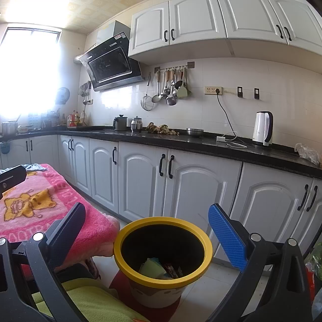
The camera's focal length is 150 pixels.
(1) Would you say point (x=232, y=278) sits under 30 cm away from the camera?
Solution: no
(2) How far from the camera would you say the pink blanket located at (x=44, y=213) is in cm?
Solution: 33.1 cm
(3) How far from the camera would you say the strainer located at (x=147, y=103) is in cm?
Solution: 146.0 cm
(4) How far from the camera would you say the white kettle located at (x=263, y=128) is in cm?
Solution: 81.2 cm
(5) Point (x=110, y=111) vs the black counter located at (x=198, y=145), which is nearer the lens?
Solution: the black counter located at (x=198, y=145)
